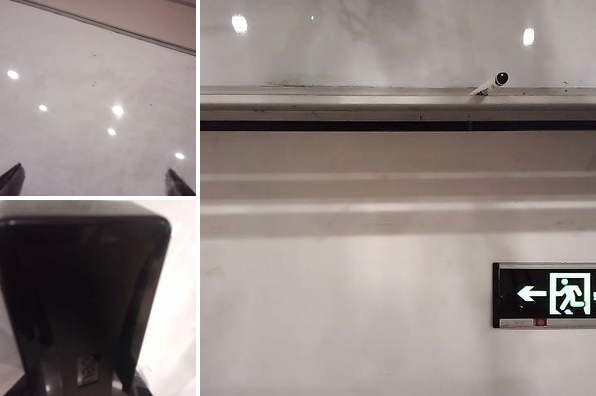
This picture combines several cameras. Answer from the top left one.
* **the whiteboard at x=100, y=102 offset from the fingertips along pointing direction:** 25.0 centimetres
